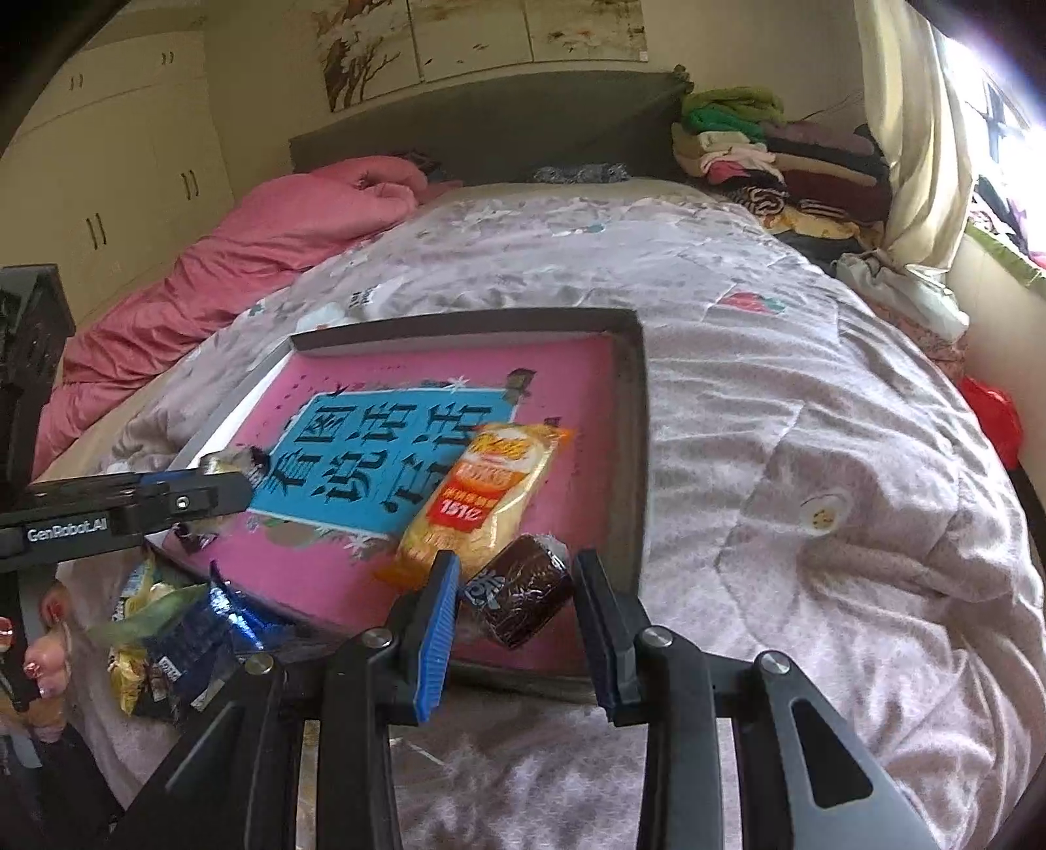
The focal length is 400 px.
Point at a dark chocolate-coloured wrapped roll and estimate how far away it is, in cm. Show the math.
Pixel: (523, 592)
Edges: (495, 557), (551, 619)
Size in pixels = √((551 - 495)² + (619 - 557)²) = 84 px
Actual size ≈ 2.5 cm
Distance = focal length · actual size / size in pixels = 400 · 2.5 / 84 = 11.9 cm
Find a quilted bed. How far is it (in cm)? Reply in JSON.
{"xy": [818, 458], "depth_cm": 15.4}
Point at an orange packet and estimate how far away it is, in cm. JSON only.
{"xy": [481, 497], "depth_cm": 15.7}
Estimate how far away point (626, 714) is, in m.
0.06
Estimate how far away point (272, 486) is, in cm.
21.8
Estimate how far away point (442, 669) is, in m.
0.08
